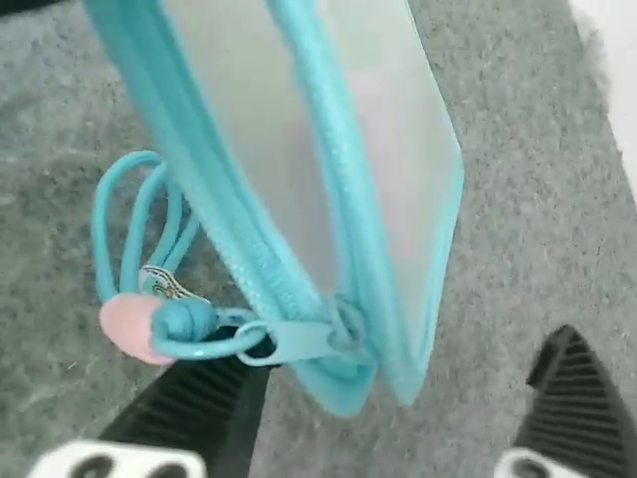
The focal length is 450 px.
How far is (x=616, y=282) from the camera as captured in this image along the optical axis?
1.102ft

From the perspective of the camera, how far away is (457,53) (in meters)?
0.284

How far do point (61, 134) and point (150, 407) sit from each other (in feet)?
0.499

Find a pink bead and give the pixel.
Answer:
(130, 329)

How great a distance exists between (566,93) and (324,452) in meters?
0.291

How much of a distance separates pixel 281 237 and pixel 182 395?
1.41 inches

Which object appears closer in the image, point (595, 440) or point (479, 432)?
point (595, 440)

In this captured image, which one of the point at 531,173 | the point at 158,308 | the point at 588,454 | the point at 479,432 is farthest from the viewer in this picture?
the point at 531,173

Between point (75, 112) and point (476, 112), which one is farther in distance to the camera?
point (476, 112)

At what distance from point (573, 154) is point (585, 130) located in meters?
0.023

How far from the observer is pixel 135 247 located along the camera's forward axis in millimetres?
191

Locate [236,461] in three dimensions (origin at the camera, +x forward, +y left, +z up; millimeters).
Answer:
(87, 18, -43)

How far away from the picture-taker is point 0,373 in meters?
0.174

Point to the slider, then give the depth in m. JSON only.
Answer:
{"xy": [343, 324], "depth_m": 0.093}

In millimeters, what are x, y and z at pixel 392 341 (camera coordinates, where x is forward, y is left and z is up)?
(97, -14, -22)

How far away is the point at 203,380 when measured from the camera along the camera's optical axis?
8.8 centimetres

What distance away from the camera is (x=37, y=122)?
18.5 cm

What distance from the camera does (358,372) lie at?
10.4 cm

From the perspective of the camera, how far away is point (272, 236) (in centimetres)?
9.3
